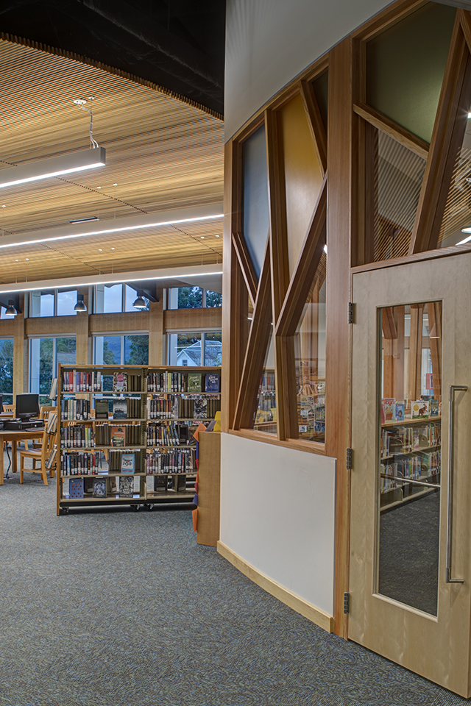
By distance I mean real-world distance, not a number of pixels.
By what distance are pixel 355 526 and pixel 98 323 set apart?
14.5 m

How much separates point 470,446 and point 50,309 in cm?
1706

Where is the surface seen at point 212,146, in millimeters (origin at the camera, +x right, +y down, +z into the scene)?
(-321, -2855, 7742)

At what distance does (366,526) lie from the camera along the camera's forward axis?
145 inches

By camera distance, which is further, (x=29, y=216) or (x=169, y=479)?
(x=29, y=216)

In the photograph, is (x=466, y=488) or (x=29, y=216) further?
(x=29, y=216)

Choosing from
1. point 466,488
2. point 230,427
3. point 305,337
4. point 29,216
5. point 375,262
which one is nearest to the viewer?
point 466,488

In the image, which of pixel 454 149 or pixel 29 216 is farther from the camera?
pixel 29 216

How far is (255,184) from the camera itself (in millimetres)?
5496

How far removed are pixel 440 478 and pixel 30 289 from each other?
11562mm

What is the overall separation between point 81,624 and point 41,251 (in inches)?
404

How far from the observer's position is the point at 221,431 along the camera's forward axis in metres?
5.75

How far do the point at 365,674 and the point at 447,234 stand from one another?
8.68 ft

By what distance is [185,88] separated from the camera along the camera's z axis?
249 inches

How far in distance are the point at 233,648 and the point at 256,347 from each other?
262 cm

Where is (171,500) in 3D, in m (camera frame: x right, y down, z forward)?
(-0.86, 2.00, 7.58)

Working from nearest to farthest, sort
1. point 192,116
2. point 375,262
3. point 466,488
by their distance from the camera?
point 466,488 → point 375,262 → point 192,116

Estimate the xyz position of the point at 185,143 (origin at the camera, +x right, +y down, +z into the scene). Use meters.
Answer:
(-0.68, -2.87, 7.64)

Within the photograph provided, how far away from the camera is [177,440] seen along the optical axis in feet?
25.3

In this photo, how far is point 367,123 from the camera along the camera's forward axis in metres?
3.88

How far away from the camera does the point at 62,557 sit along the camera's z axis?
17.7 ft

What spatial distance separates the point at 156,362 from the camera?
1582 cm

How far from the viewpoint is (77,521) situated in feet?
22.4
